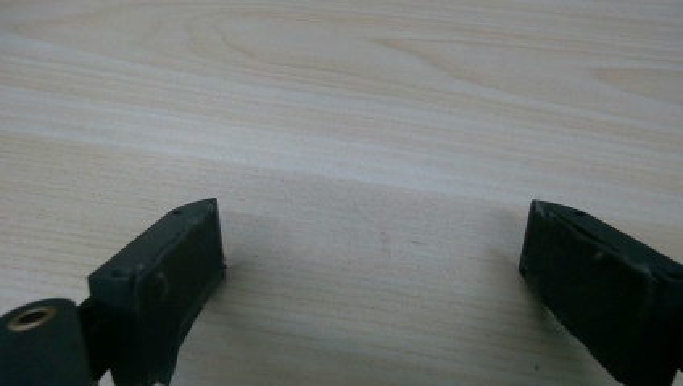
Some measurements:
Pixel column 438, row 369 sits 3.6 inches from the camera.
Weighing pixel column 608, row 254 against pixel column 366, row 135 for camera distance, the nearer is pixel column 608, row 254.
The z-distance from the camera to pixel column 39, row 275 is 4.0 inches.
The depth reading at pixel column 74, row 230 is 4.3 inches.
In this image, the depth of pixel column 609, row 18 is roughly 5.8 inches.
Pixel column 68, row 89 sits 5.3 inches from the camera.
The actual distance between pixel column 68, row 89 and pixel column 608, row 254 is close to 7.0 inches.
